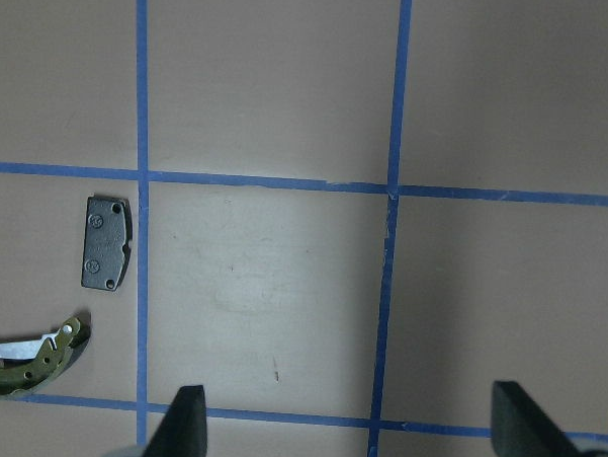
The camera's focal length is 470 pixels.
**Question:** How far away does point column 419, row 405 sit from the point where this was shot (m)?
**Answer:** approximately 0.475 metres

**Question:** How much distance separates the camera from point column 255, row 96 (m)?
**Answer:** approximately 0.437 metres

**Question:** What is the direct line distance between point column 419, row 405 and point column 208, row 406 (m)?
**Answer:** approximately 0.215 metres

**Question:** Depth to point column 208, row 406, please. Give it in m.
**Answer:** approximately 0.487 metres

